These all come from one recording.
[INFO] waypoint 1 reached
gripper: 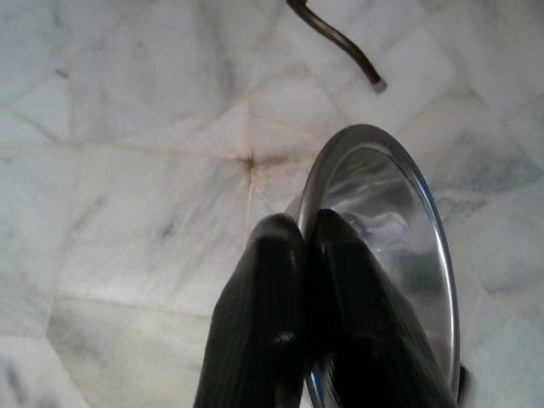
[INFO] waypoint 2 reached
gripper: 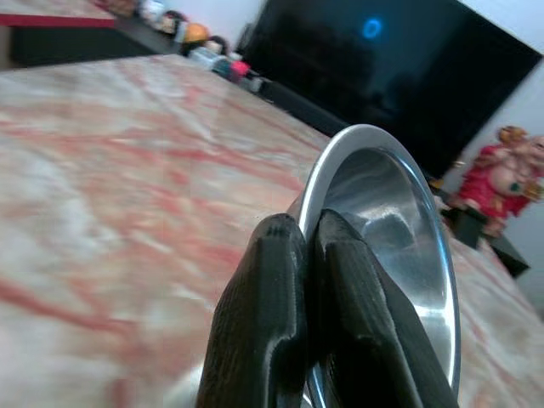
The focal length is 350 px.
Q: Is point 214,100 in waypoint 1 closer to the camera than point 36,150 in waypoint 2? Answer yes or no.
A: no
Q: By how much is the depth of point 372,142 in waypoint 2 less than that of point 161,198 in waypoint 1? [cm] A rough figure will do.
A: 57 centimeters
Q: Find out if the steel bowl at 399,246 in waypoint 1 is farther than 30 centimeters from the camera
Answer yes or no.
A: no
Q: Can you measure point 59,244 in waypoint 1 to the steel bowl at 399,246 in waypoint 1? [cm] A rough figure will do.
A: 73 centimeters
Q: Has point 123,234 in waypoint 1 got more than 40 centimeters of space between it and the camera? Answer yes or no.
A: yes
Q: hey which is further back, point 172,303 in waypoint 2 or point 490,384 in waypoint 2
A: point 490,384 in waypoint 2
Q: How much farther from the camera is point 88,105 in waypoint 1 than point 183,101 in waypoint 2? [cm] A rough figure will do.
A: 18 centimeters
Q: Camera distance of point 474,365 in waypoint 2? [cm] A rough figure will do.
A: 39 centimeters
